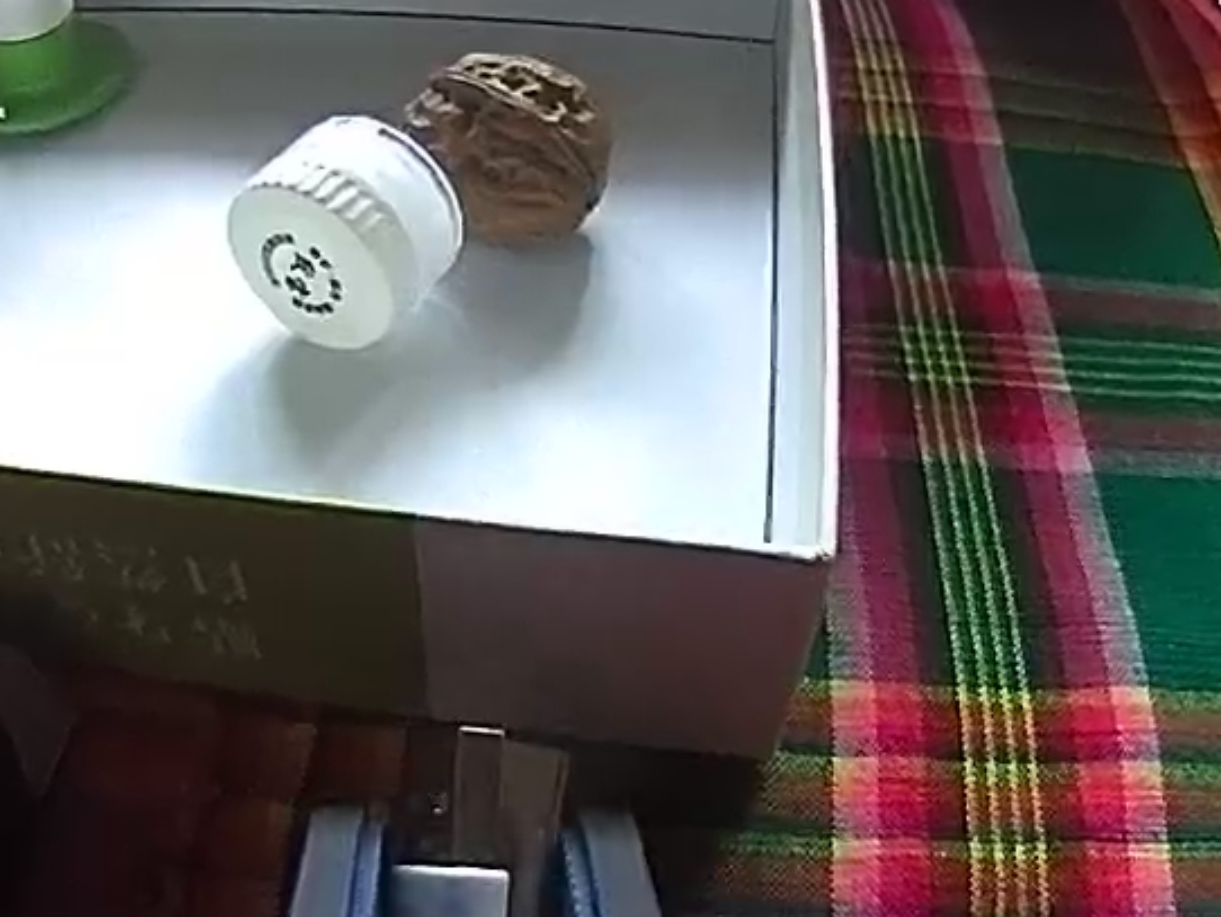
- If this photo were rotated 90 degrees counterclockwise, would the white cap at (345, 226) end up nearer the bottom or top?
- Bottom
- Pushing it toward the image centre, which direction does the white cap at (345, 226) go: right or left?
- Right
